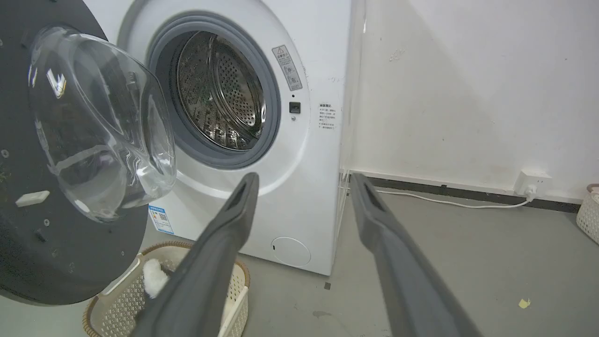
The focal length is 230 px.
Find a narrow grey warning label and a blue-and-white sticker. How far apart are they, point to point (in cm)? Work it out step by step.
Narrow grey warning label: pixel (281, 54), depth ≈ 40.7 cm
Blue-and-white sticker: pixel (157, 212), depth ≈ 71.5 cm
Offset in the image plane ≈ 54.0 cm
Depth offset = 71.5 - 40.7 = 30.8 cm
Total distance = √(offset in the image plane² + depth offset²) = √(54.0² + 30.8²) = 62.2 cm
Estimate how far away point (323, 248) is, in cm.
57.1
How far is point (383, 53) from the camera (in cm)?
79.1
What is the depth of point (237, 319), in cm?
42.7
